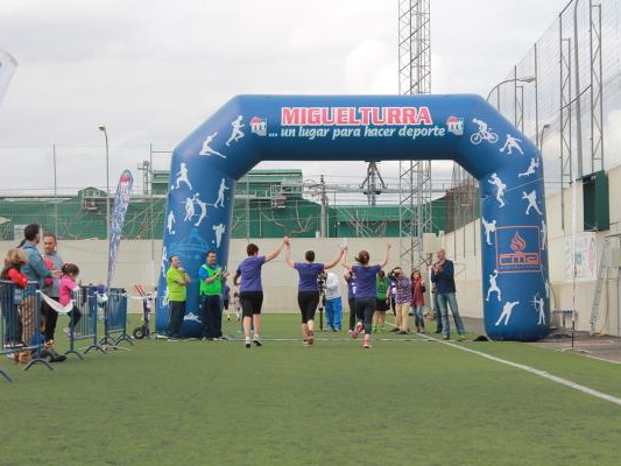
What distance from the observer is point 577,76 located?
25195mm

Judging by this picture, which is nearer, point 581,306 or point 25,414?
point 25,414

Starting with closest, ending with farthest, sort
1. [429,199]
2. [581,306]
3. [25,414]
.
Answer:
[25,414], [581,306], [429,199]

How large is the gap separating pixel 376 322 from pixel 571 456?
70.9 feet

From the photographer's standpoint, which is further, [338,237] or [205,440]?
[338,237]

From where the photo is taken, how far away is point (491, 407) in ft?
30.3

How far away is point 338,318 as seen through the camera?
94.6 ft

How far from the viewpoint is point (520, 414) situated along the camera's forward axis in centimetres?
873

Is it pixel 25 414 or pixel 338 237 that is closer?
pixel 25 414

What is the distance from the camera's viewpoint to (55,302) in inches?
579

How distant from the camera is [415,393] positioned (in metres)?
10.5

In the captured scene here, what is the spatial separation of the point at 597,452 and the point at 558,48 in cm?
2173

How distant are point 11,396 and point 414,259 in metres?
42.2

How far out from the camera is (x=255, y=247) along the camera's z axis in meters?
18.8

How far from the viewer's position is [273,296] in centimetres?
5396

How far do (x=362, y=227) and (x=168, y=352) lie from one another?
135ft

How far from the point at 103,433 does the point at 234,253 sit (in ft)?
155

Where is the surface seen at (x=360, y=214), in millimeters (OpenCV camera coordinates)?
(2743, -989, 60354)

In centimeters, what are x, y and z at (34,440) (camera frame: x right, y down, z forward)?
(-184, 139, 734)

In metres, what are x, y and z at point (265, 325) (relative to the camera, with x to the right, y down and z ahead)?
(-1.34, 2.72, 32.40)

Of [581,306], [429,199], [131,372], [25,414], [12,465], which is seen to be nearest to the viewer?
[12,465]

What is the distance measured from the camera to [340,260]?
1910cm

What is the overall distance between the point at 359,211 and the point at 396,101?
126 ft
